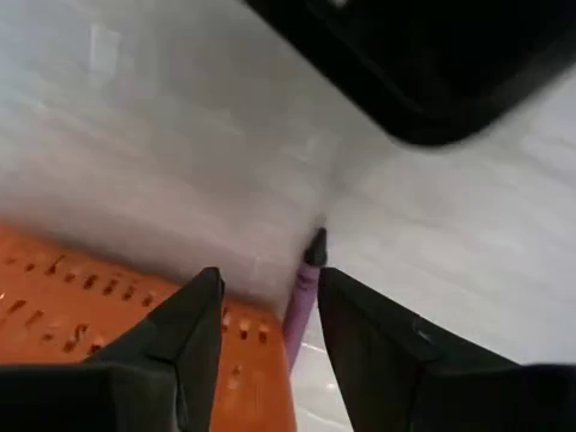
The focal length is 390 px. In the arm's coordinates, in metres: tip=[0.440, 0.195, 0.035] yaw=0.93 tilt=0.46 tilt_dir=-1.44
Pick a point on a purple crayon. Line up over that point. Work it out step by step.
Purple crayon: pixel (301, 294)
Going straight down, the gripper lands at: (290, 232)
Error right in the picture ≈ 0.007 m
Error up in the picture ≈ -0.021 m
Picture right, in the arm's axes = (cos(yaw), sin(yaw)) = (cos(0.93), sin(0.93)) = (0.598, 0.802)
Picture up, in the arm's axes = (-sin(yaw), cos(yaw)) = (-0.802, 0.598)
Move = error right × picture right + error up × picture up = 0.007 × (0.598, 0.802) + (-0.021) × (-0.802, 0.598) = (0.021, -0.007) m
Target = tip + move = (0.440, 0.195) + (0.021, -0.007) = (0.461, 0.188) m
Distance to move = √(0.021² + (-0.007)²) = 0.022 m
Lined up before moving (within 0.02 m)? 0.022 ≥ 0.02, so no
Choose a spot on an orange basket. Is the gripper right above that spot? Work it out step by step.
Orange basket: pixel (27, 299)
Going straight down, the gripper lands at: (290, 232)
Error right in the picture ≈ -0.081 m
Error up in the picture ≈ -0.020 m
Picture right, in the arm's axes = (cos(yaw), sin(yaw)) = (cos(0.93), sin(0.93)) = (0.598, 0.802)
Picture up, in the arm's axes = (-sin(yaw), cos(yaw)) = (-0.802, 0.598)
Move = error right × picture right + error up × picture up = -0.081 × (0.598, 0.802) + (-0.020) × (-0.802, 0.598) = (-0.032, -0.077) m
Target = tip + move = (0.440, 0.195) + (-0.032, -0.077) = (0.408, 0.118) m
Distance to move = √((-0.032)² + (-0.077)²) = 0.083 m
Lined up (within 0.02 m)? 0.083 ≥ 0.02, so no
